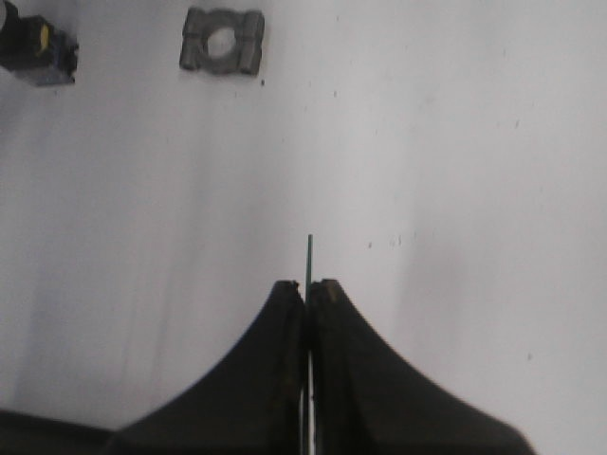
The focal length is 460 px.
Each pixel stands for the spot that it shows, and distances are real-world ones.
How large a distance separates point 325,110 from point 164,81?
11.4 cm

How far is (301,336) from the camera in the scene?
0.101m

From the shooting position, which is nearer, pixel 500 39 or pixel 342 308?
pixel 342 308

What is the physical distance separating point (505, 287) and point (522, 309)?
13 millimetres

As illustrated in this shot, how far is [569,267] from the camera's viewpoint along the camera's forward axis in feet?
0.779

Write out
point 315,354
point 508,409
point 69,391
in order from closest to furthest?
point 315,354 < point 508,409 < point 69,391

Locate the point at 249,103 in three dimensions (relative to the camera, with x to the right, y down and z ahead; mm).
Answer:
(-35, -65, 297)

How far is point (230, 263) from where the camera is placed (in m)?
0.280

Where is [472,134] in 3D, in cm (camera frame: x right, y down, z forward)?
(9.4, -4.0, 26.1)

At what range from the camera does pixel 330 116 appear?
28.3 cm

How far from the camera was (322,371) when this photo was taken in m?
0.089

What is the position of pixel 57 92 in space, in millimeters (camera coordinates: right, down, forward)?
(-175, -81, 333)

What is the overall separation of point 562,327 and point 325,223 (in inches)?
5.20

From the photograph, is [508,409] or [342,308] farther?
[508,409]

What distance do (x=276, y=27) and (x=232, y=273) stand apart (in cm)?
15.9

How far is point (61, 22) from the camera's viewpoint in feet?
1.125

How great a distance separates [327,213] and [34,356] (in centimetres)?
20.9

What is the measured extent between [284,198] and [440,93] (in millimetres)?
110

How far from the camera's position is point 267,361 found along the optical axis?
0.266ft

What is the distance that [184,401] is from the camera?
0.218ft

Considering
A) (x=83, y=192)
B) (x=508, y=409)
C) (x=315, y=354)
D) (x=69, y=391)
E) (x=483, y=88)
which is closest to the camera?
(x=315, y=354)

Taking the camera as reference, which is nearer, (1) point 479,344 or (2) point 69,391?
(1) point 479,344

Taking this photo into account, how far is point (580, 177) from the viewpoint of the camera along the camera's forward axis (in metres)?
0.244
